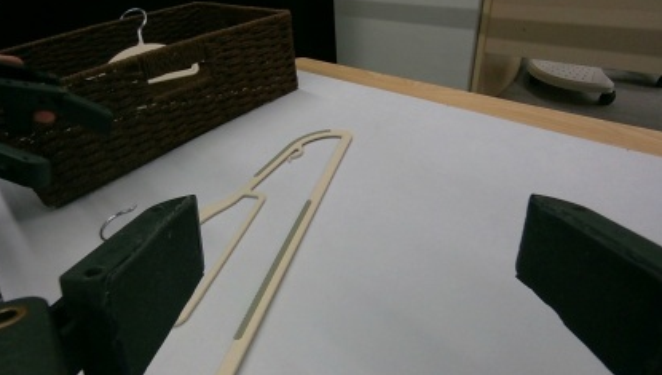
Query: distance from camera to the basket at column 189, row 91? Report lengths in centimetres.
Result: About 43.5 cm.
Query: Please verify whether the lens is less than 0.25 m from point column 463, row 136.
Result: no
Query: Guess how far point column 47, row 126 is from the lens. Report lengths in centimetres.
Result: The camera is 34.2 cm from point column 47, row 126.
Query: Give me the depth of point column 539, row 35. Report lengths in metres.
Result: Its depth is about 1.248 m.
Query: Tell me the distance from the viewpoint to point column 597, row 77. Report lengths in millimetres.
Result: That's 1560 mm.
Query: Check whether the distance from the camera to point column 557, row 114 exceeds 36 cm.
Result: yes
